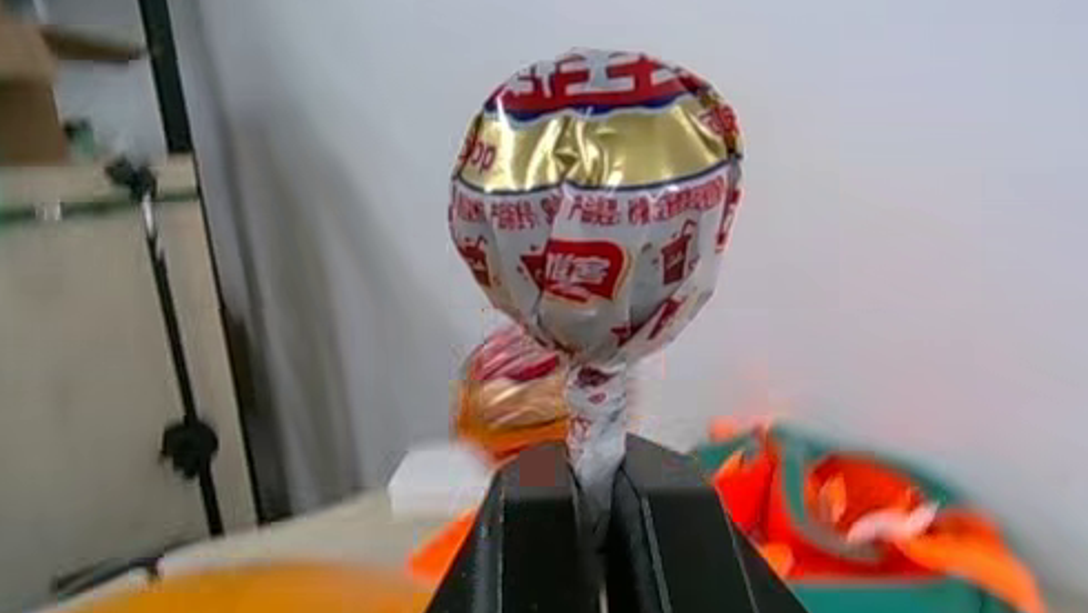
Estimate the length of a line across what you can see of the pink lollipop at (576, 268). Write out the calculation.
Real span ≈ 2.6 cm
Edges: (450, 209), (687, 320)
Apparent span = sqrt((687 - 450)^2 + (320 - 209)^2) = 262 px
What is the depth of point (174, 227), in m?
0.987
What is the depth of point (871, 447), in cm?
61.5
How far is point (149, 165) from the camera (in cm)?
96.0
